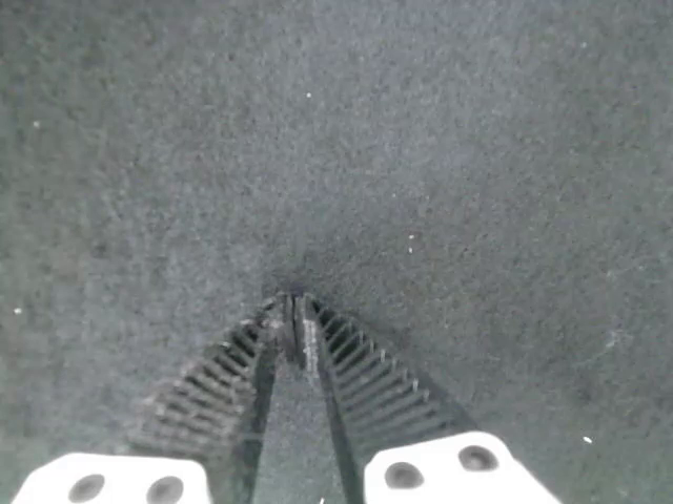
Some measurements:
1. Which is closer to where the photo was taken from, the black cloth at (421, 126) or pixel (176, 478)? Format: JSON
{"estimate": "pixel (176, 478)"}
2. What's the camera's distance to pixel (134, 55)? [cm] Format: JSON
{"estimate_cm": 10.4}
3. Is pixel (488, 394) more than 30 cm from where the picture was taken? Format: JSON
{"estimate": false}
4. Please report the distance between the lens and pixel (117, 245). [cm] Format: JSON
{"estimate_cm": 11.4}
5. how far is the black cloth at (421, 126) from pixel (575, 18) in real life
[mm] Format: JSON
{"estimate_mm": 41}
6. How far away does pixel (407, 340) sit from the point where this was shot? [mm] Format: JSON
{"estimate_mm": 125}
